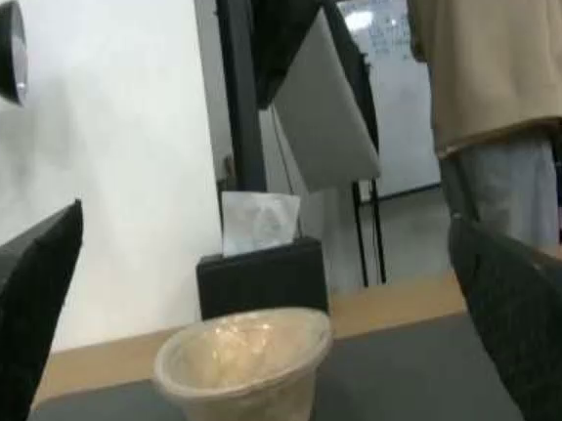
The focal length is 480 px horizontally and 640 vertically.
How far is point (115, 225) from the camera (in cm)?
90.8
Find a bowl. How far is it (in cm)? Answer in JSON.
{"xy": [242, 387], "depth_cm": 31.2}
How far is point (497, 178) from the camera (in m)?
1.256
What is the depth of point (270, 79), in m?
1.181
